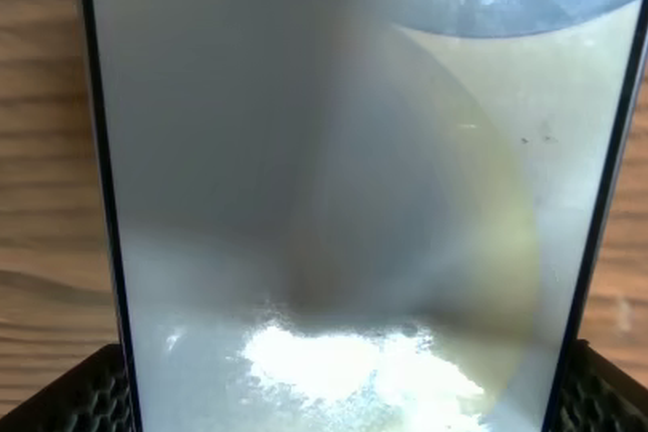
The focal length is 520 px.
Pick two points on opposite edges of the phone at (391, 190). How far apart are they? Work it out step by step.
True size ≈ 7.2 cm
Edges: (103, 190), (612, 190)
Apparent size = 612 − 103 = 509 px
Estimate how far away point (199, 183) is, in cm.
7.3
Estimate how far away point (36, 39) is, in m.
0.107
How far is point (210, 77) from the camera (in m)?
0.068
